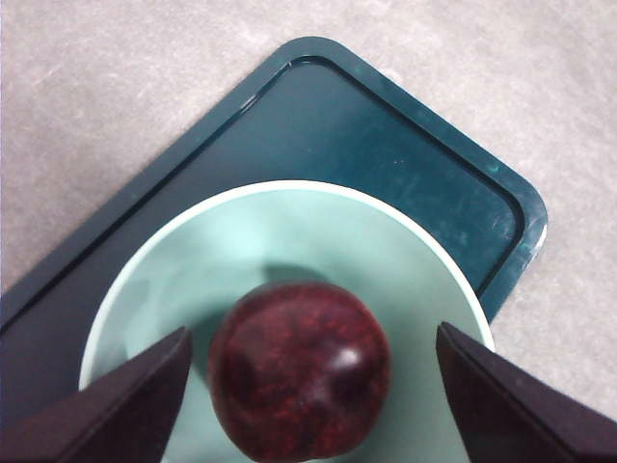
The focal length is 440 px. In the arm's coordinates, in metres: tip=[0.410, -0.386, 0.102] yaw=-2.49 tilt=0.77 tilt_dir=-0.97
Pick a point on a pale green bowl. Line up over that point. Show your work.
Pale green bowl: at (290, 227)
Where the gripper would land: (317, 343)
Error right in the picture ≈ -0.009 m
Error up in the picture ≈ 0.049 m
Picture right, in the arm's axes = (cos(yaw), sin(yaw)) = (cos(-2.49), sin(-2.49)) = (-0.795, -0.606)
Picture up, in the arm's axes = (-sin(yaw), cos(yaw)) = (0.606, -0.795)
Move = error right × picture right + error up × picture up = -0.009 × (-0.795, -0.606) + 0.049 × (0.606, -0.795) = (0.037, -0.034) m
Goal = tip + move = (0.410, -0.386) + (0.037, -0.034) = (0.447, -0.420) m
Distance to move = √(0.037² + (-0.034)²) = 0.050 m
Lined up before the move (within 0.02 m)? 0.050 ≥ 0.02, so no
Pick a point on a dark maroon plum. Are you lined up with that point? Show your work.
Dark maroon plum: at (301, 367)
Where the gripper would land: (317, 343)
Error right in the picture ≈ -0.005 m
Error up in the picture ≈ -0.006 m
Picture right, in the arm's axes = (cos(yaw), sin(yaw)) = (cos(-2.49), sin(-2.49)) = (-0.795, -0.606)
Picture up, in the arm's axes = (-sin(yaw), cos(yaw)) = (0.606, -0.795)
Move = error right × picture right + error up × picture up = -0.005 × (-0.795, -0.606) + (-0.006) × (0.606, -0.795) = (0.000, 0.008) m
Goal = tip + move = (0.410, -0.386) + (0.000, 0.008) = (0.410, -0.378) m
Distance to move = √(0.000² + 0.008²) = 0.008 m
Lined up (within 0.02 m)? 0.008 < 0.02, so yes
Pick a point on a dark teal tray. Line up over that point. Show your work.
Dark teal tray: at (386, 145)
Where the gripper would land: (317, 343)
Error right in the picture ≈ 0.037 m
Error up in the picture ≈ 0.109 m
Picture right, in the arm's axes = (cos(yaw), sin(yaw)) = (cos(-2.49), sin(-2.49)) = (-0.795, -0.606)
Picture up, in the arm's axes = (-sin(yaw), cos(yaw)) = (0.606, -0.795)
Move = error right × picture right + error up × picture up = 0.037 × (-0.795, -0.606) + 0.109 × (0.606, -0.795) = (0.037, -0.109) m
Goal = tip + move = (0.410, -0.386) + (0.037, -0.109) = (0.447, -0.495) m
Distance to move = √(0.037² + (-0.109)²) = 0.115 m
Lined up before the move (within 0.02 m)? 0.115 ≥ 0.02, so no
